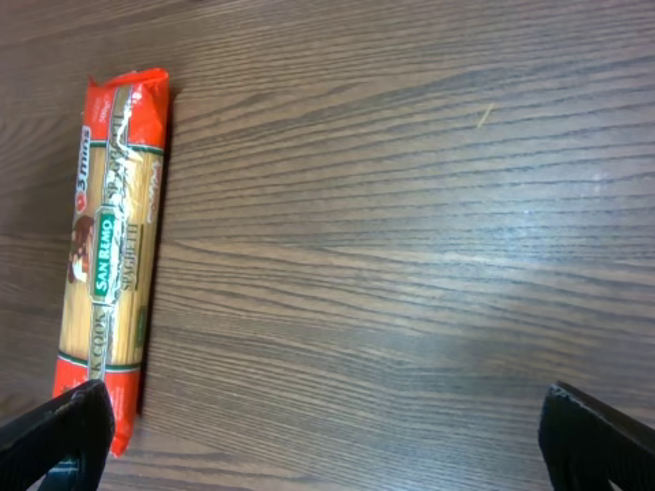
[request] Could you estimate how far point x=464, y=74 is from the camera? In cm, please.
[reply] Looks like 28.8 centimeters.
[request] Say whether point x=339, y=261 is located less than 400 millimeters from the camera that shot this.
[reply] Yes.
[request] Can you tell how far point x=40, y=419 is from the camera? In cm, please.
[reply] 7.3 centimeters, roughly.
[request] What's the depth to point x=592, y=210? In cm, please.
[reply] Roughly 25.5 centimeters from the viewpoint.
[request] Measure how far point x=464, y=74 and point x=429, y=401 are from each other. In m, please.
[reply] About 0.214 meters, straight-line.
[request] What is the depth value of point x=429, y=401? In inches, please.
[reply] Somewhere near 11.2 inches.
